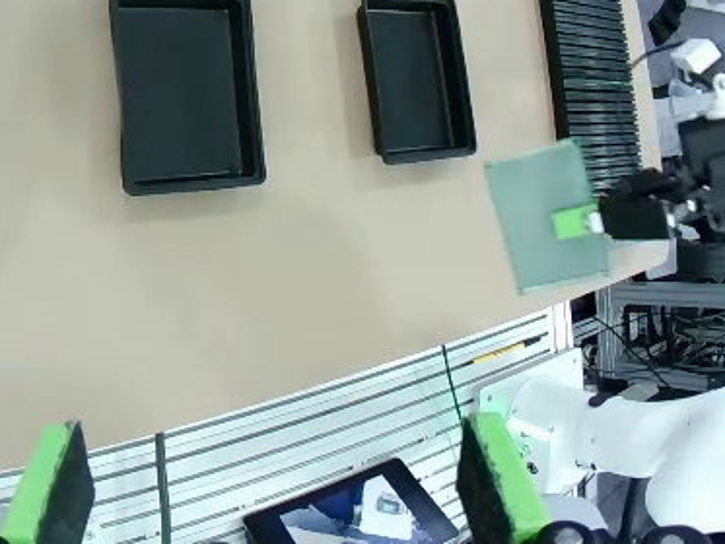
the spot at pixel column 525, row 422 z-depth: 106.1 cm
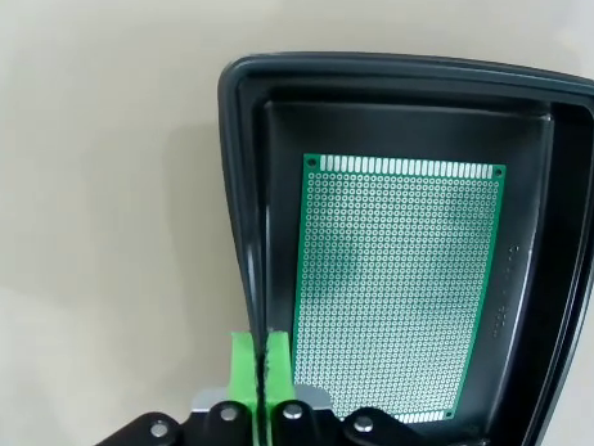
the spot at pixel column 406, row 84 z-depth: 13.0 cm
